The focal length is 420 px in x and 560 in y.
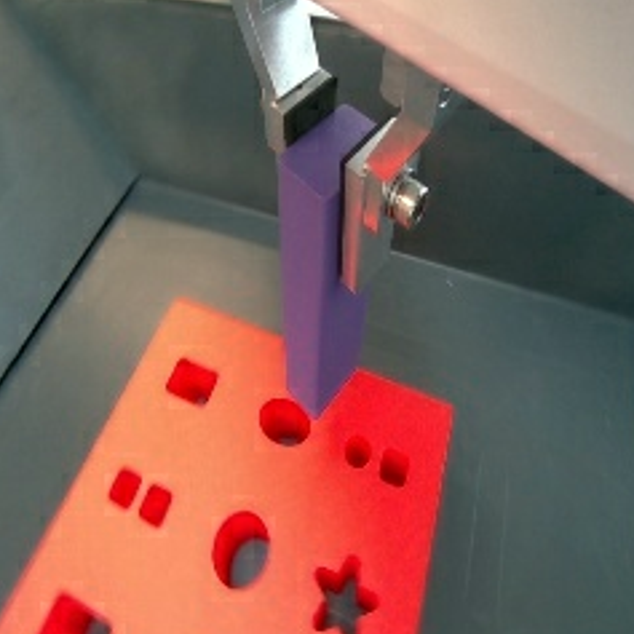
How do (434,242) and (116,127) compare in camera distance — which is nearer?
(434,242)

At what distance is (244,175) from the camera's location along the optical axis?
0.443 meters

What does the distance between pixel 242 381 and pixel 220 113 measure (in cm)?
22.4

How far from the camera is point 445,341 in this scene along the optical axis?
37.4 cm

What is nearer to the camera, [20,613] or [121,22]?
[20,613]

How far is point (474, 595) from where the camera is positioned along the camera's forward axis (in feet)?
0.920

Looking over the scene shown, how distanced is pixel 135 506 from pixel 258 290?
19.1 centimetres

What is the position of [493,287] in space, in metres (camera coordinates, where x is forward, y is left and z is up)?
(0.399, -0.168, 0.021)

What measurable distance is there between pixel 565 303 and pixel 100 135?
504mm

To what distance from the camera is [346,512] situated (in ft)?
0.856

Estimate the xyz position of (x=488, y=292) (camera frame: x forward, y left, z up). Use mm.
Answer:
(396, -162, 17)

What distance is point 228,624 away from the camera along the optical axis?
0.770 feet

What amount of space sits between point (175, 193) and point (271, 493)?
0.315 m

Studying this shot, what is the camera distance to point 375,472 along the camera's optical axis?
0.272 metres

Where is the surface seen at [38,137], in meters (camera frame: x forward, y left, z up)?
(0.424, 0.287, 0.139)

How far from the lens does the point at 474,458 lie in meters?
0.323

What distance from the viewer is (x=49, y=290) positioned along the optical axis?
40.7cm

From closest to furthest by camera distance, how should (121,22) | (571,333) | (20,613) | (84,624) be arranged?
(20,613) → (84,624) → (571,333) → (121,22)

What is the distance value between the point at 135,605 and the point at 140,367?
127 millimetres

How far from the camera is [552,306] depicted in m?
0.386

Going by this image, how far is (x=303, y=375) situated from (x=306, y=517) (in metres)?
0.107

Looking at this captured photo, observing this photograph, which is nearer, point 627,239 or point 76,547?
point 76,547

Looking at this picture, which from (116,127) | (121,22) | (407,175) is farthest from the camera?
(116,127)
